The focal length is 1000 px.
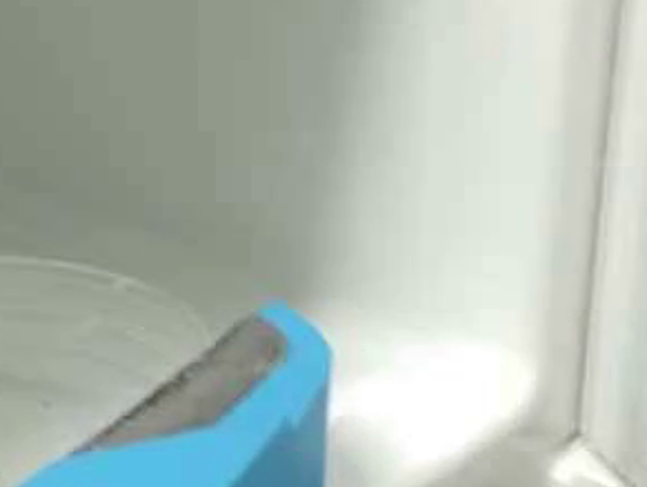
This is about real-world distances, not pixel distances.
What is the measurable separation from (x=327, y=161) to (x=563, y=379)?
0.265ft

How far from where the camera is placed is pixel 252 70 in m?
0.276

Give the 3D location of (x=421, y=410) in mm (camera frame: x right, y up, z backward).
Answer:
(22, -38, -229)

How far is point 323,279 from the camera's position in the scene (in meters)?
0.276

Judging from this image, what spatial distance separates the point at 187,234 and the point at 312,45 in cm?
8.5

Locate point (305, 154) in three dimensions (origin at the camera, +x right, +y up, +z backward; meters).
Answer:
(-0.005, 0.024, -0.270)

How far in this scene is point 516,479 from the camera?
9.23 inches

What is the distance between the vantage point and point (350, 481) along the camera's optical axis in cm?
20.6

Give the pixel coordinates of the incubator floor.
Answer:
(396, 483)

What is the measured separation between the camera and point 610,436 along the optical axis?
0.232 m

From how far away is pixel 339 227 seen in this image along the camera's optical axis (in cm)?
26.7

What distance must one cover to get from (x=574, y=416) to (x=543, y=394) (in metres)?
0.012

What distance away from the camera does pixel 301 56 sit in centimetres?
26.1

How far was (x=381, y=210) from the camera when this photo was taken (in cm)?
25.5
